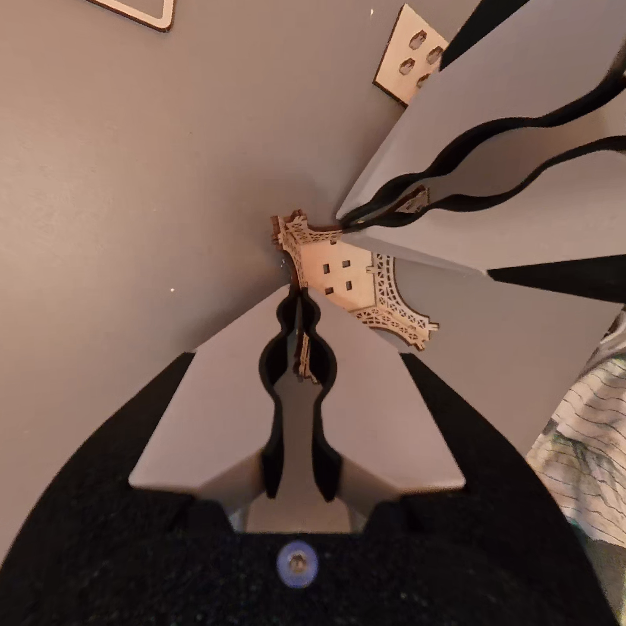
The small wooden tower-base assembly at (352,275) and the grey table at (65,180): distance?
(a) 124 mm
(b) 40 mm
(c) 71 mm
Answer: (a)
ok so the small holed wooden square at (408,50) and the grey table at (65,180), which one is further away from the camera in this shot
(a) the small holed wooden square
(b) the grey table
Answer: (a)
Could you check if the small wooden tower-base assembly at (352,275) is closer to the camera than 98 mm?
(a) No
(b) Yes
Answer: (a)
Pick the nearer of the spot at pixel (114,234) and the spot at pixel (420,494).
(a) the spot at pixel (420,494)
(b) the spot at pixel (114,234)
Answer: (a)
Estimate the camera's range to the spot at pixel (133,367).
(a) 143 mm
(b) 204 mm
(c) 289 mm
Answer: (a)
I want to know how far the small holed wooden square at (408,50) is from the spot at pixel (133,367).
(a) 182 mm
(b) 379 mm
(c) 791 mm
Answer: (a)
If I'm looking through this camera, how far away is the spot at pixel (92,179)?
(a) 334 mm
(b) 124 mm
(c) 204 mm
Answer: (b)
